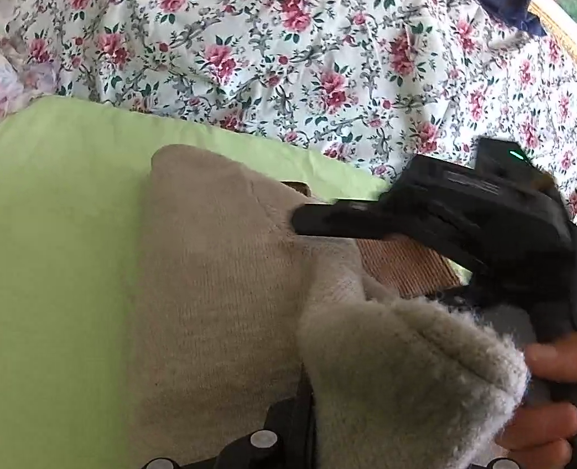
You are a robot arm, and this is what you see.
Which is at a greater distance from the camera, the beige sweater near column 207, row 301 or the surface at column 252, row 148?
The surface at column 252, row 148 is the farther one.
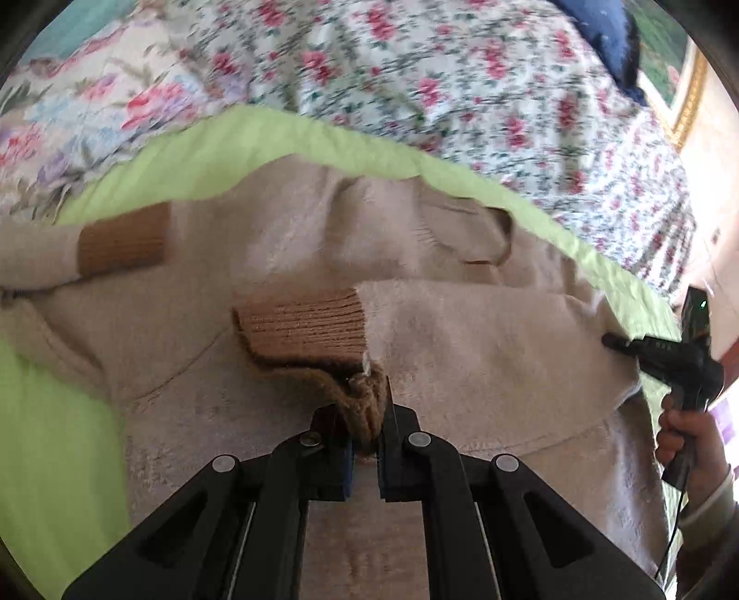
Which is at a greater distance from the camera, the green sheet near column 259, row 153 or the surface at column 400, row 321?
The green sheet near column 259, row 153 is the farther one.
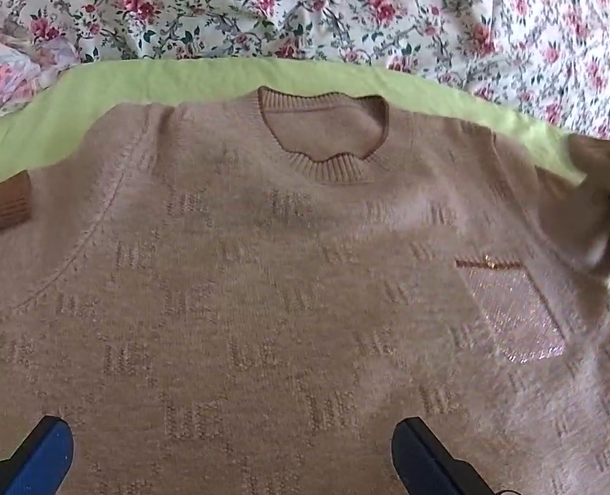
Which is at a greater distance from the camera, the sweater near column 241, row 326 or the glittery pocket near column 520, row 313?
The glittery pocket is the farther one.
